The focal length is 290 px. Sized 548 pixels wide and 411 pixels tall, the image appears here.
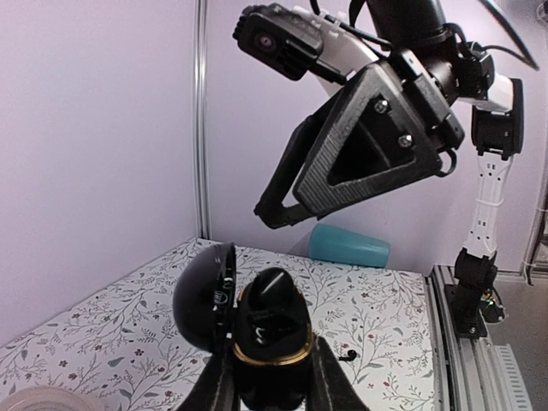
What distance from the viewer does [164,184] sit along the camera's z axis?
796 mm

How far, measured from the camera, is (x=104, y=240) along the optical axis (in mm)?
606

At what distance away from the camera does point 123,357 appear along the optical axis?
40.1 cm

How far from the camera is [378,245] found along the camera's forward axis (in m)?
0.736

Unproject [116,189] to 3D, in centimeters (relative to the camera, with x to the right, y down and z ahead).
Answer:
(-37.0, -2.9, 63.2)

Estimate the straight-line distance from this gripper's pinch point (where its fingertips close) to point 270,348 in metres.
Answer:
0.025

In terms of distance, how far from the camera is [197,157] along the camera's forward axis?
35.65 inches

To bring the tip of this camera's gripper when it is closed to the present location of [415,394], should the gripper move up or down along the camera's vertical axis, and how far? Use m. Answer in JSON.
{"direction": "down", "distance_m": 0.231}

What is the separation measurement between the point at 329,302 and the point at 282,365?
0.561m

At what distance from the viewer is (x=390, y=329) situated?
487 millimetres

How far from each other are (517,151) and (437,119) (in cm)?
39.1

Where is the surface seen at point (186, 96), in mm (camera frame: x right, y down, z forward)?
(-261, -323, 830)

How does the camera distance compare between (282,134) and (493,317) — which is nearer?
(493,317)

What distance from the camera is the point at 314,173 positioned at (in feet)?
0.400

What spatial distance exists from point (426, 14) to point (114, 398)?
563mm

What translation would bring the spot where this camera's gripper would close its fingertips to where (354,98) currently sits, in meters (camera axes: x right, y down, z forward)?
(0.038, -0.100, 0.034)

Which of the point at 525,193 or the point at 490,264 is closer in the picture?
the point at 490,264

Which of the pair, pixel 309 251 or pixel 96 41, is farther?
pixel 309 251

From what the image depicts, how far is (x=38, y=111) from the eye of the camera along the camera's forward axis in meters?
0.414

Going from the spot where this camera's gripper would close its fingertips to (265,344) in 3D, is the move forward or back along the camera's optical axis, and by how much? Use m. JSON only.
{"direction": "back", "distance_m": 0.020}

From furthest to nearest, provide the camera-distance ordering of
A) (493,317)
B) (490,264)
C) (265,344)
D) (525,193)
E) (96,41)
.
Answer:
(525,193) → (96,41) → (493,317) → (490,264) → (265,344)

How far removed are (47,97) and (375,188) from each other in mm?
599

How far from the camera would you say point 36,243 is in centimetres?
43.9

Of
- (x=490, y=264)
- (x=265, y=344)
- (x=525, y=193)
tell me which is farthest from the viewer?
(x=525, y=193)

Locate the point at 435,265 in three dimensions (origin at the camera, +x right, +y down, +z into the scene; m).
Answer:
(0.466, 0.180, 0.728)

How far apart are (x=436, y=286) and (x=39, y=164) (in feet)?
3.078

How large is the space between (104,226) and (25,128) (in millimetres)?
291
